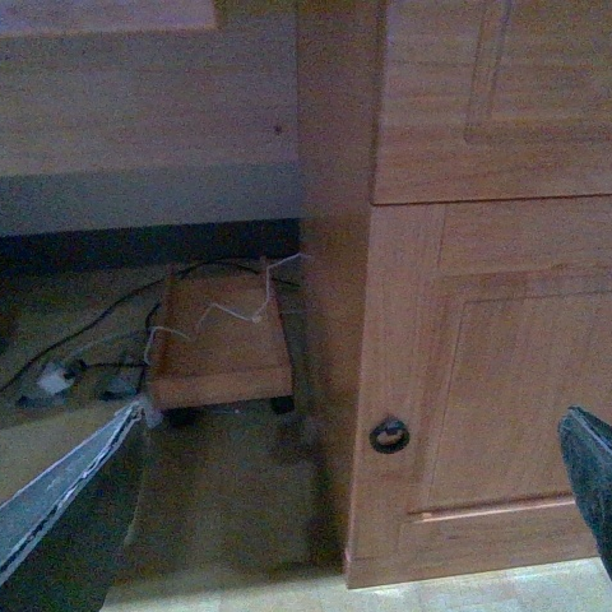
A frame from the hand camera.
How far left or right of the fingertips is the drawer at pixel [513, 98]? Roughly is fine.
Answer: 13 centimetres right
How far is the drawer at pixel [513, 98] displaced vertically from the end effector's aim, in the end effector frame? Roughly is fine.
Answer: 2 centimetres up
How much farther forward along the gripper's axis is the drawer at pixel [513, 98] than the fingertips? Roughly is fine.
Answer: around 30 centimetres
